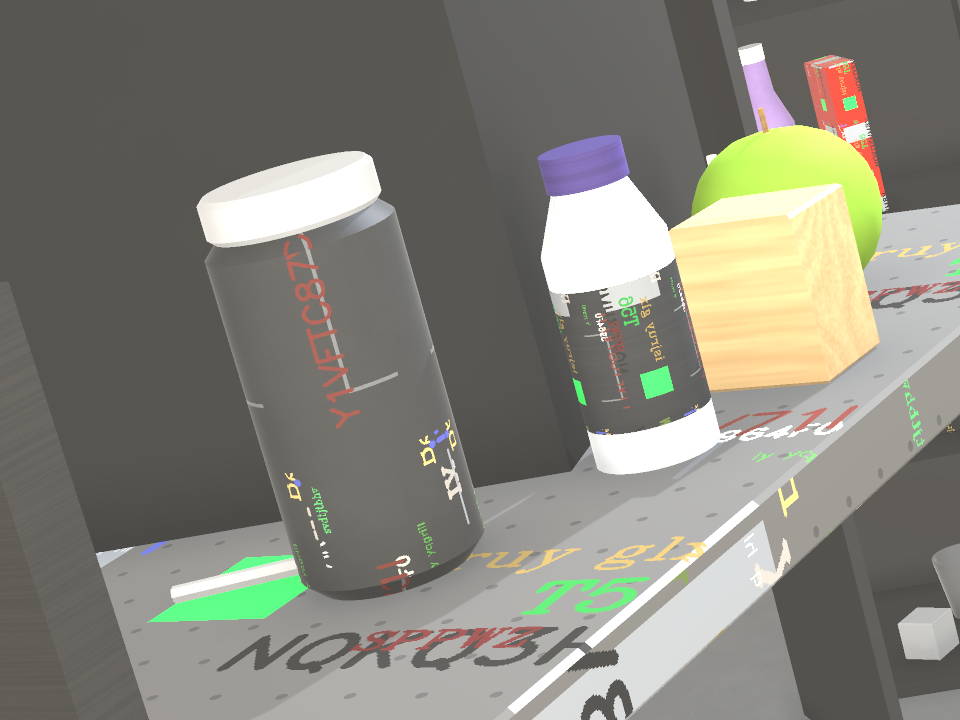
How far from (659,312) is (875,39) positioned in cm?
222.8

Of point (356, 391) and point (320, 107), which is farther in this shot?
point (320, 107)

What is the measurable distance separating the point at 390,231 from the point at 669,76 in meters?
0.357

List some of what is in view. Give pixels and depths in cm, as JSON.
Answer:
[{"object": "jar", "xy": [340, 376], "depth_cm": 81.5}]

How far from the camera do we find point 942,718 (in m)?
2.854

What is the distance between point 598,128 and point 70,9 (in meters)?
0.227

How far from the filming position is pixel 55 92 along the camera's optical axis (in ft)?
3.060

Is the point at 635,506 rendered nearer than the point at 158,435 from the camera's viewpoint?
Yes

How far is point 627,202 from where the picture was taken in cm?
88.2

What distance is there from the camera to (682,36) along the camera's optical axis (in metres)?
2.606

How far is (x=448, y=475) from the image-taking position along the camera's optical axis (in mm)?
838

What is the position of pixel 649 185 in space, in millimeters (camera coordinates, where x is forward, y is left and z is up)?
(1087, -72, 74)

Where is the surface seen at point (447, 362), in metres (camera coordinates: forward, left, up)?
(0.921, 0.012, -0.001)

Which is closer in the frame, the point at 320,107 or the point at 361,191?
the point at 361,191

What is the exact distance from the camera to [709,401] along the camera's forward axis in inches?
35.62

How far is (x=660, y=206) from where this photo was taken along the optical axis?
109.8 centimetres

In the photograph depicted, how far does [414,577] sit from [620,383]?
10.9 cm

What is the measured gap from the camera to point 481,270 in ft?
2.975
